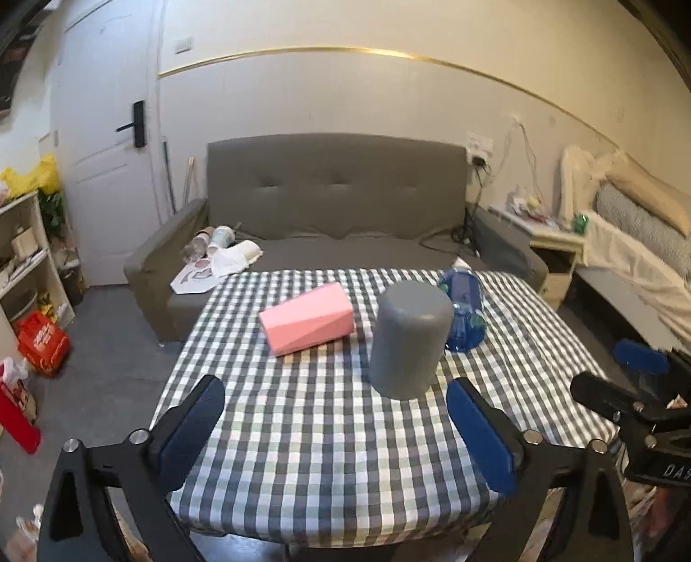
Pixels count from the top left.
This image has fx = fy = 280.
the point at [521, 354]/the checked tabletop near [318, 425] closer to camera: the checked tabletop near [318, 425]
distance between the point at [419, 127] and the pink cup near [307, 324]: 1.181 m
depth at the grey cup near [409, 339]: 0.217 m
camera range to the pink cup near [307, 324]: 0.285 m
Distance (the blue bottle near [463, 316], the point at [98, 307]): 1.832 m
